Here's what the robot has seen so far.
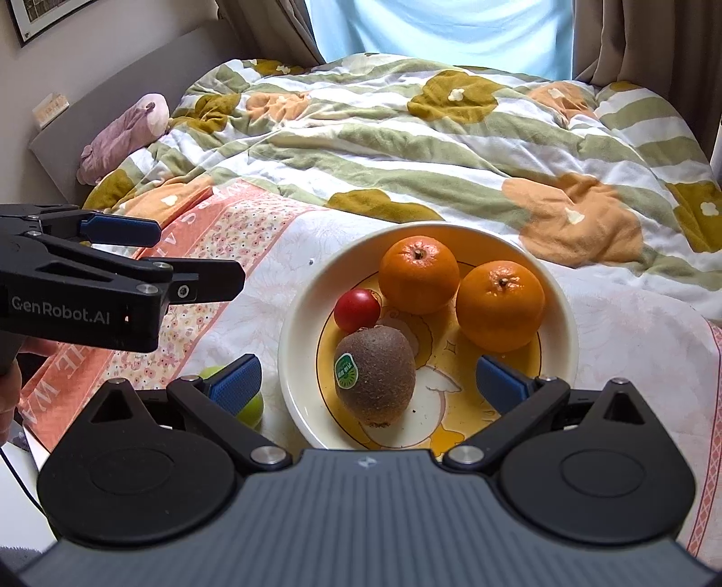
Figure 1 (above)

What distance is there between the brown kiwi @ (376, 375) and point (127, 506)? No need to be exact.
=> 0.16 meters.
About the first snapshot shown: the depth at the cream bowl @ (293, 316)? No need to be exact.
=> 0.24 meters.
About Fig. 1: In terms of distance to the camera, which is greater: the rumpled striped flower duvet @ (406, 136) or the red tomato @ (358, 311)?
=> The rumpled striped flower duvet.
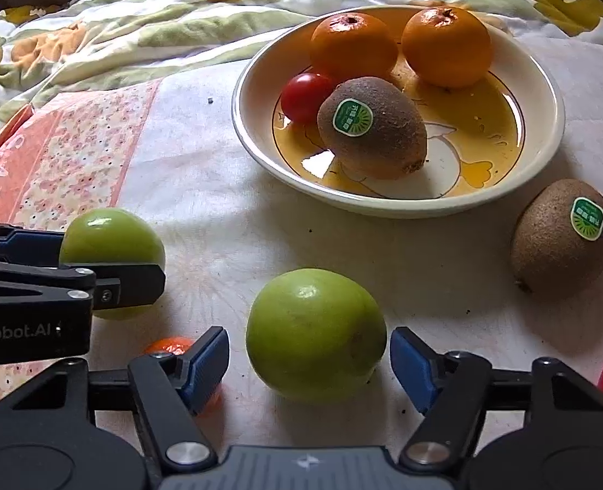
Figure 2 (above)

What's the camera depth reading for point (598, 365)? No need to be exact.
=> 0.15 meters.
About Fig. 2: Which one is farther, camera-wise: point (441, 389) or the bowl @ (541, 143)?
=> The bowl @ (541, 143).
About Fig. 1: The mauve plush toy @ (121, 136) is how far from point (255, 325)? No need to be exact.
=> 1.06 meters.
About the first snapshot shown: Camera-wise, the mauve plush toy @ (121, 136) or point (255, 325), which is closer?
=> Point (255, 325).
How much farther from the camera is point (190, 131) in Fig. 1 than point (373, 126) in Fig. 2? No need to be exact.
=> 0.72 meters.
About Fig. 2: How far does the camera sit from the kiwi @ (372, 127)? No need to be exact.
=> 0.19 meters.
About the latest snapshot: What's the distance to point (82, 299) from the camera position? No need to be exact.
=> 0.11 meters.
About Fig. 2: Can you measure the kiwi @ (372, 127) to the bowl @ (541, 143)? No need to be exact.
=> 0.09 meters.
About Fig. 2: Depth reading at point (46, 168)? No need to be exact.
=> 0.29 meters.
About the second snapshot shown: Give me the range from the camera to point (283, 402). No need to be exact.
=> 0.17 meters.
